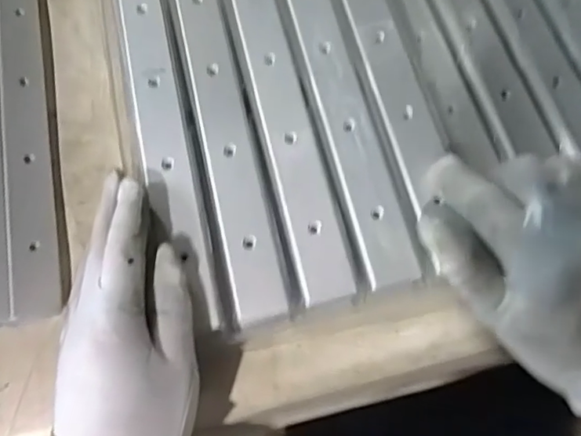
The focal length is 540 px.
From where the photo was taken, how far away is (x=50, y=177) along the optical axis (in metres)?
0.36

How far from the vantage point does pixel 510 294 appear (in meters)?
0.29

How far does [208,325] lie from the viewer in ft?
1.00

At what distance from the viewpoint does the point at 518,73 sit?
36.6 centimetres

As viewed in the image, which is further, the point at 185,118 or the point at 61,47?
the point at 61,47

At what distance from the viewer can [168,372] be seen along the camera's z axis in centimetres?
27.4

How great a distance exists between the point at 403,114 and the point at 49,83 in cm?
25.0

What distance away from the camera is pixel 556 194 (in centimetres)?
28.0

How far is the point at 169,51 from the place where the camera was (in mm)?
350

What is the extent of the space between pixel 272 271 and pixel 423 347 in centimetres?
11.0

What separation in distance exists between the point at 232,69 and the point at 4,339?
0.22 meters

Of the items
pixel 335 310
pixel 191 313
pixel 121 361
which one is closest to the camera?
pixel 121 361

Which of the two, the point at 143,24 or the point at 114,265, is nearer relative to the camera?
the point at 114,265

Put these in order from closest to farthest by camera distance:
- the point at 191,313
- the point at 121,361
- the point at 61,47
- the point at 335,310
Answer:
the point at 121,361 < the point at 191,313 < the point at 335,310 < the point at 61,47

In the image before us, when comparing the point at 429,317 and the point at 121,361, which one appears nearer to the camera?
the point at 121,361

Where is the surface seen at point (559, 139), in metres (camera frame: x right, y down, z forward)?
(0.175, -0.052, 0.348)

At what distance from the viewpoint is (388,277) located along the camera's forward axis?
316mm

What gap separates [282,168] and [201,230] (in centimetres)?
6.2

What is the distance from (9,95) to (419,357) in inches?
12.50

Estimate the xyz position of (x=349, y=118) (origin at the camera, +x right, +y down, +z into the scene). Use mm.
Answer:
(38, -64, 340)

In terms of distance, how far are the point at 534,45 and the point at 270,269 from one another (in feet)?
0.81

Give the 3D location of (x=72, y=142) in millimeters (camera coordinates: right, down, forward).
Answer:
(-151, -53, 370)

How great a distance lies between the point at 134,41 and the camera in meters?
0.35
